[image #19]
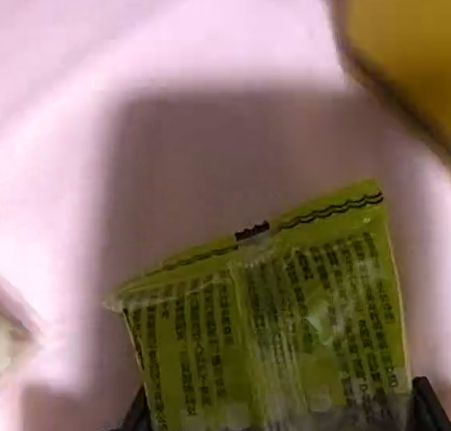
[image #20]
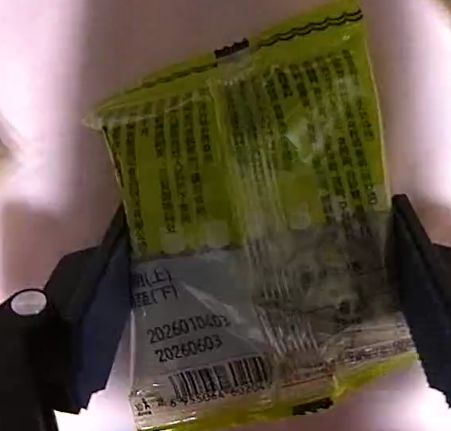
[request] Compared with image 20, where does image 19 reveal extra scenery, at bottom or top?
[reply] top
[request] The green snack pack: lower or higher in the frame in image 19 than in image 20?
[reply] lower
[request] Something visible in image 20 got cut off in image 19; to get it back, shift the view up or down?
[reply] down
